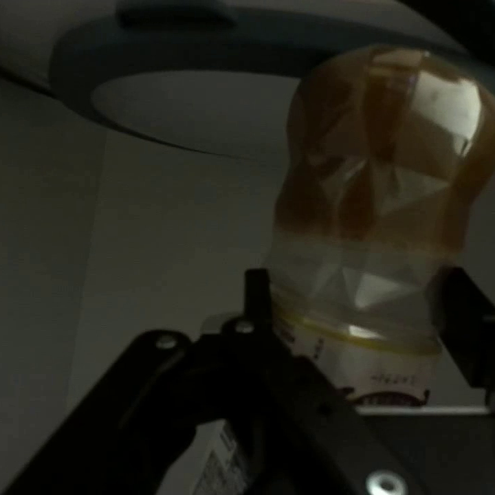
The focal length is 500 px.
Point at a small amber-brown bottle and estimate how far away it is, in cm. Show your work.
Pixel: (391, 152)
Edges: (280, 192), (461, 248)
Span in pixels = sqrt((461 - 280)^2 + (248 - 192)^2) = 189 px
True span ≈ 6.1 cm
Distance from the camera = focal length * true span / span in pixels = 500 * 6.1 / 189 = 16.1 cm
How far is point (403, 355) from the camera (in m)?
0.145
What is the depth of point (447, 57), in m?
0.177
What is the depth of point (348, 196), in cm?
15.1
